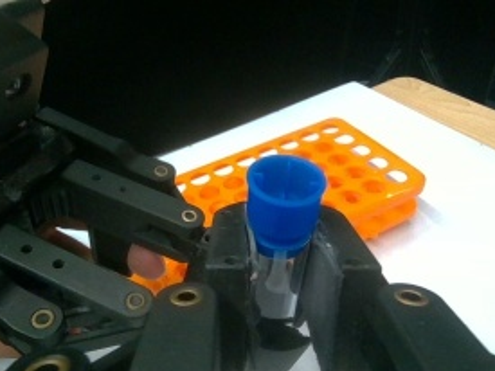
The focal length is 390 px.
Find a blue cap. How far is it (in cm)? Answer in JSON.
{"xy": [287, 179], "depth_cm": 7.0}
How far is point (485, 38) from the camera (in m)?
1.248
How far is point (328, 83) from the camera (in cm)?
143.3
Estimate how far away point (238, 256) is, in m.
0.074
